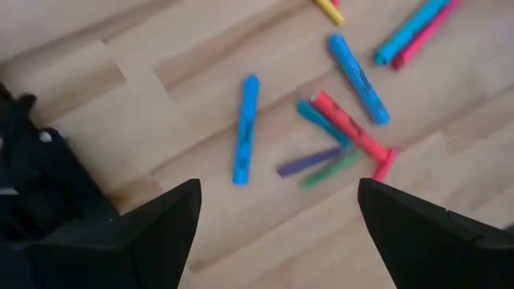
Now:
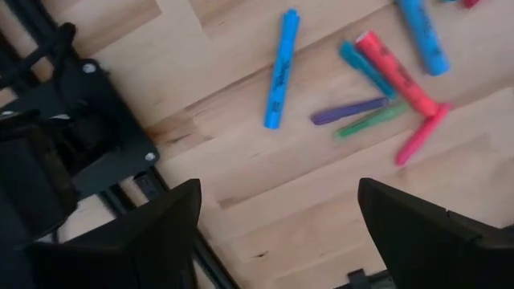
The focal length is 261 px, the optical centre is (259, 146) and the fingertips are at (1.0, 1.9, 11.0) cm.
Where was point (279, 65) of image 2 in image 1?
[244, 124]
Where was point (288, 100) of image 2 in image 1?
[254, 156]
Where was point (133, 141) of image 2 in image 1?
[94, 212]
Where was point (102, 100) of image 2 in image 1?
[59, 168]
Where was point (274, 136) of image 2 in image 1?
[243, 191]
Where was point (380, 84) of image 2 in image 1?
[336, 135]
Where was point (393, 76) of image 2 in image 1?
[347, 128]
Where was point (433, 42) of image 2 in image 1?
[375, 97]
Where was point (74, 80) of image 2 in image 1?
[29, 150]
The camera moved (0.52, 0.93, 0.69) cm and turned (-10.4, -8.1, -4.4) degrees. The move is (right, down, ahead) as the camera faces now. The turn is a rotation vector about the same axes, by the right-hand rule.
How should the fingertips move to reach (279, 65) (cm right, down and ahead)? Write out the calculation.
Match in image 1: (244, 124)
Lens distortion: small, but the parallax is too slight for a reliable depth
Depth ≈ 26.4 cm
Right of the camera = (x - centre x) * depth / focal length = (279 - 259) * 26.4 / 261 = 2.0 cm
Down from the camera = (y - centre y) * depth / focal length = (65 - 146) * 26.4 / 261 = -8.2 cm
Offset = (right, down, depth) - fingertips = (2.0, -8.2, 26.4) - (1.0, 1.9, 11.0) = (1.0, -10.1, 15.4) cm
Is that point where the fingertips would close? no
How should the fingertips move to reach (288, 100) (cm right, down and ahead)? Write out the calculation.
Match in image 1: (254, 156)
Lens distortion: small
Without the rotation = (254, 156) rotated by (10.4, 8.1, 4.4) degrees = (292, 109)
Parallax in y = 109 - 100 = 9 px, too small to triangulate
Depth ≈ 29.2 cm
Right of the camera = (x - centre x) * depth / focal length = (288 - 259) * 29.2 / 261 = 3.2 cm
Down from the camera = (y - centre y) * depth / focal length = (100 - 146) * 29.2 / 261 = -5.1 cm
Offset = (right, down, depth) - fingertips = (3.2, -5.1, 29.2) - (1.0, 1.9, 11.0) = (2.2, -7.0, 18.2) cm
Is that point where the fingertips would close? no
